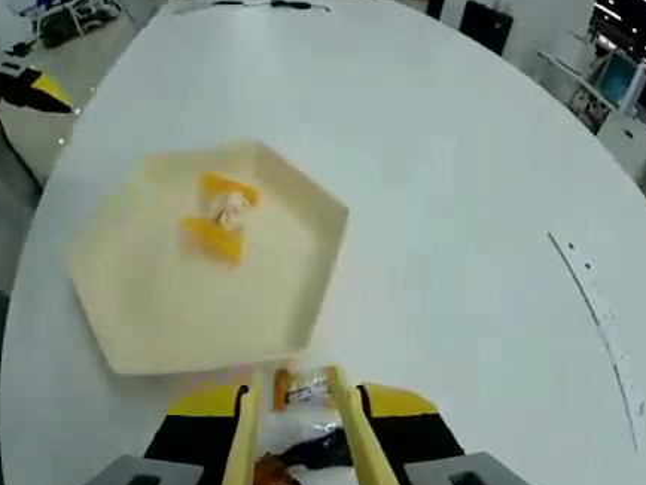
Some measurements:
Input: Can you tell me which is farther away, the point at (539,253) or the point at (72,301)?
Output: That's the point at (539,253).
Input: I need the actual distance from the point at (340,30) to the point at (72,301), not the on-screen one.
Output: Roughly 82 centimeters in a straight line.
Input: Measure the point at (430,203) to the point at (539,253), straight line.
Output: Best guess: 14 centimeters.
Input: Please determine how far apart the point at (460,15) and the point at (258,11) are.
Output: It's about 247 centimeters.
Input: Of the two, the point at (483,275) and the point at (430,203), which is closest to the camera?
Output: The point at (483,275), by the look of it.
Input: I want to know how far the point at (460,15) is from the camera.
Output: The depth is 216 centimeters.
